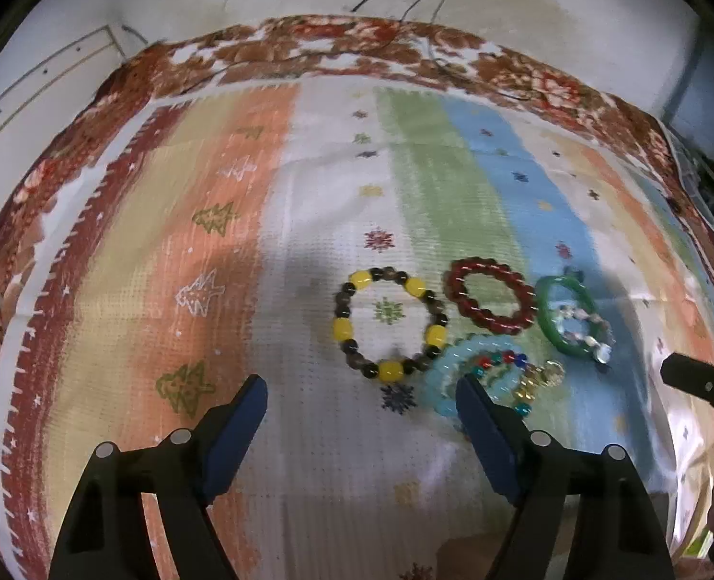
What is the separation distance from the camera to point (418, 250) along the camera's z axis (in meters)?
0.224

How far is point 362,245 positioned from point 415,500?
6.97 inches

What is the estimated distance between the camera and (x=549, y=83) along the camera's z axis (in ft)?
1.765

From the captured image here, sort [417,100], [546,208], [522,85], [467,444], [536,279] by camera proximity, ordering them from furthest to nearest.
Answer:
[522,85] → [417,100] → [546,208] → [536,279] → [467,444]

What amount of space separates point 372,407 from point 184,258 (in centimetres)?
17.5

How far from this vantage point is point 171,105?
363 mm

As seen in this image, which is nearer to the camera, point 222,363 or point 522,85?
point 222,363

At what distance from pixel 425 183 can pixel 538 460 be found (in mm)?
261

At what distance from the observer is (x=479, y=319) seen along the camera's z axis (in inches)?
7.71

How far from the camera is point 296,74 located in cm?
42.0

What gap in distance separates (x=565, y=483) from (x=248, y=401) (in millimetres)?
101

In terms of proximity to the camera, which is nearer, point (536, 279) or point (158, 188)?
point (536, 279)

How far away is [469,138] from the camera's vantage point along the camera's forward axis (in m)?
0.342

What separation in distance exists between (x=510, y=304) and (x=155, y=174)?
1.243 ft

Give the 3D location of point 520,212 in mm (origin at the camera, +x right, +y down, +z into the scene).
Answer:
(170, -83, 266)

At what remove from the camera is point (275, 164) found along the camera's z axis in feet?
0.876

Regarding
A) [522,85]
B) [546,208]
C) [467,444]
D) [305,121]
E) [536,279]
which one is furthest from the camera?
[522,85]

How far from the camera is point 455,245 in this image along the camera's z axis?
0.761 ft

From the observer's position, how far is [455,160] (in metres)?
0.302

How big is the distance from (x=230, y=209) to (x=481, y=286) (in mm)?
215

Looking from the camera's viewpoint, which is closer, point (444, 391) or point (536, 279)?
point (444, 391)

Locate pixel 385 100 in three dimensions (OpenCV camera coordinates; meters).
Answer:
(0.041, -0.284, 0.375)

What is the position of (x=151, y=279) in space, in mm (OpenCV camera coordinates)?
(-160, -10, 189)
